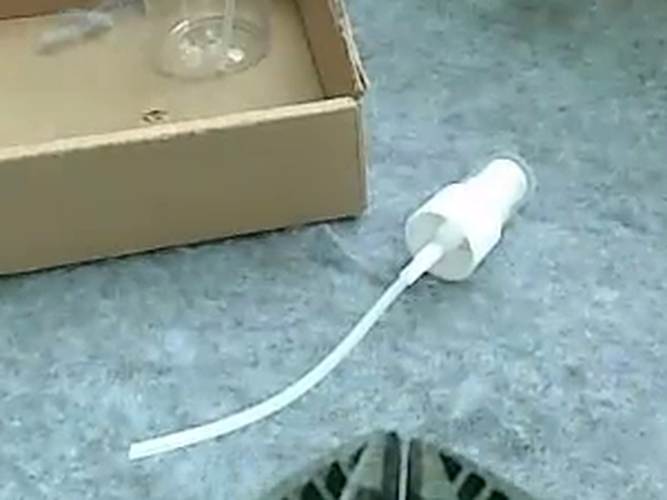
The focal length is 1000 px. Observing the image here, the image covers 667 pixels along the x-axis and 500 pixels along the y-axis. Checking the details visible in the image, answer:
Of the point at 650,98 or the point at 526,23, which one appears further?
the point at 526,23

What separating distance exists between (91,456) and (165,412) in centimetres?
1.9

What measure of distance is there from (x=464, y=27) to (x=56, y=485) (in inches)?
8.92

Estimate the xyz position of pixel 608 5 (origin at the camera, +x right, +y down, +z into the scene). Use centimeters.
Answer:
(10.8, -9.7, 38.5)

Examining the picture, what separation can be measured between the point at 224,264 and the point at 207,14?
104 millimetres

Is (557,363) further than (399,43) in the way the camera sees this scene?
No

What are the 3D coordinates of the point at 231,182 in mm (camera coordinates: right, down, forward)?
(-28, -18, 281)

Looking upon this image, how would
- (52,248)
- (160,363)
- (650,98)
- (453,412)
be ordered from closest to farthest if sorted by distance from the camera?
(453,412) < (160,363) < (52,248) < (650,98)

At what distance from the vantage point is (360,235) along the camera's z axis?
296 mm

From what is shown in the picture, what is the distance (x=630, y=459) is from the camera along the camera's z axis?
0.230m

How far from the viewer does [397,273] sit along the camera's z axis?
0.929 feet

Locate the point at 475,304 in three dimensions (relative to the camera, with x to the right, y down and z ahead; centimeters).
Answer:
(3.9, 1.5, 27.2)

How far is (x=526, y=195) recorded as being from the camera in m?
0.303

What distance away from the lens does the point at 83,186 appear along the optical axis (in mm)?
274

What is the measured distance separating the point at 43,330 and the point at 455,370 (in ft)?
0.360

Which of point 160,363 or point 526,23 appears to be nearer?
point 160,363

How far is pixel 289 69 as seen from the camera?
0.361 meters

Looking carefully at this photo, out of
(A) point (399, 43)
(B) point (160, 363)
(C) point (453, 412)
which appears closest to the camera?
(C) point (453, 412)

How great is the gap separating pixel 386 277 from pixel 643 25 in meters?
0.167

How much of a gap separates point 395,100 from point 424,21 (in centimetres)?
5.5

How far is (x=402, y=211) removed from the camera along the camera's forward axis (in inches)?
11.93

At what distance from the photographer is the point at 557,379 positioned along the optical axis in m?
0.249

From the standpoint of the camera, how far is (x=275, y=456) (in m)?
0.241
